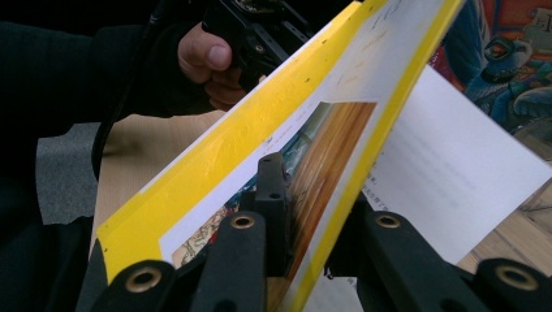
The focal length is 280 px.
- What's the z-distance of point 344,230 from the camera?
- 8.0 centimeters
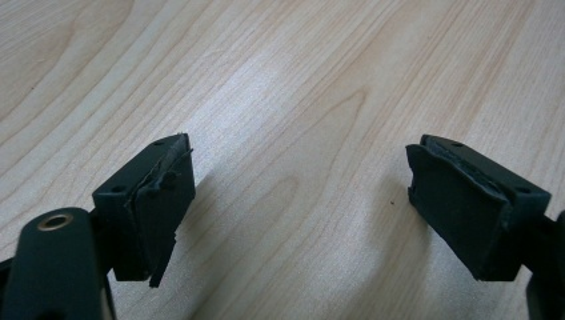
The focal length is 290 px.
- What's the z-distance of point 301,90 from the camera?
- 12.0 centimeters
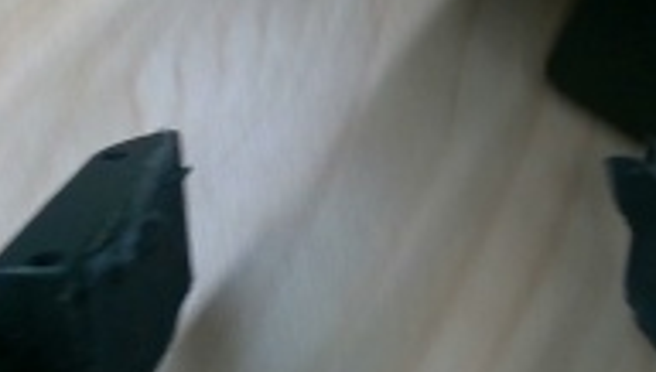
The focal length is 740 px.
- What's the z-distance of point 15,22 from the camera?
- 13.5 centimeters
